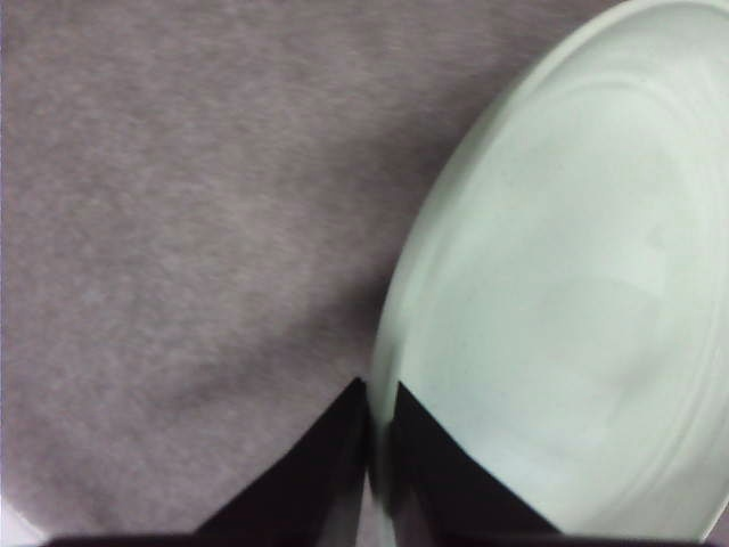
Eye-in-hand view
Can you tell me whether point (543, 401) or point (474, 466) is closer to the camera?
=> Point (474, 466)
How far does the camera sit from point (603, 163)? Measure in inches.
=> About 6.1 in
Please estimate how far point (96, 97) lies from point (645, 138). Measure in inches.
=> About 6.5 in
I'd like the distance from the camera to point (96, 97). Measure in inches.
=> About 5.9 in
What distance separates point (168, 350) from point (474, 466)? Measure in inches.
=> About 4.7 in
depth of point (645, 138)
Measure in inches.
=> About 6.2 in
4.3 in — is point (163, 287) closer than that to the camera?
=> No
